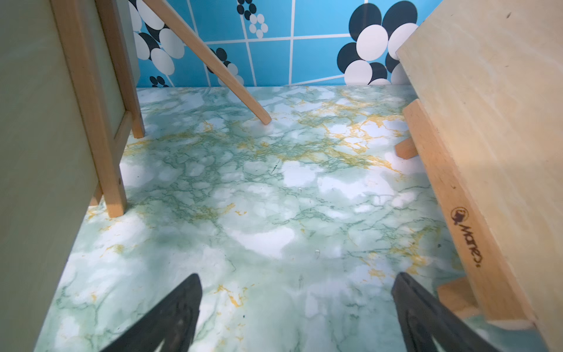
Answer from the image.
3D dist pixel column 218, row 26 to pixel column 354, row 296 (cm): 46.5
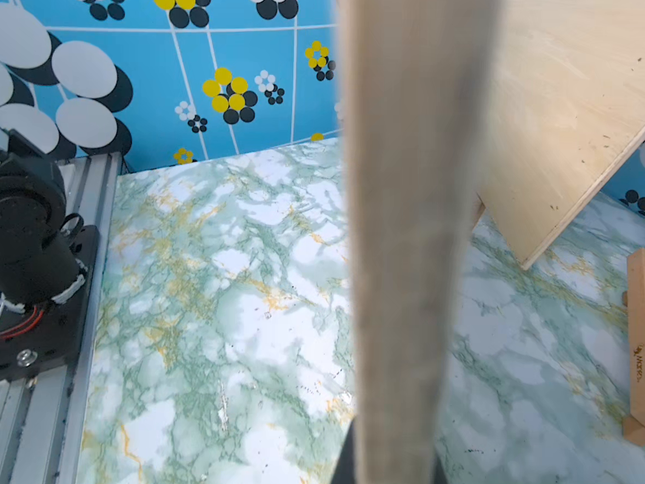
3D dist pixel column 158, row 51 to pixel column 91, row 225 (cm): 27.1
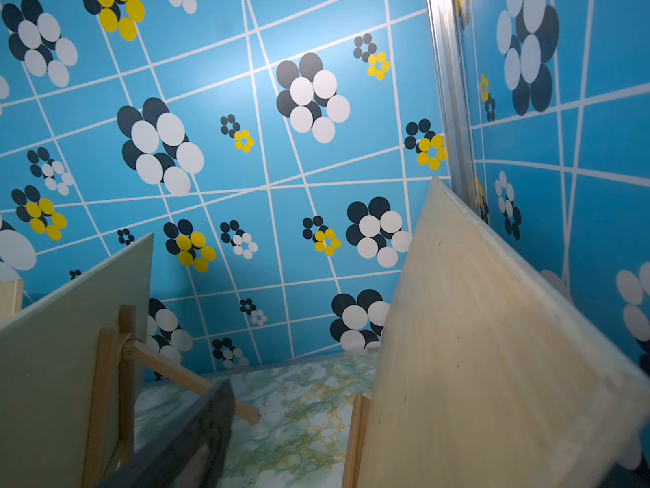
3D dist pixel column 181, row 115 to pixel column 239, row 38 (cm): 16.6
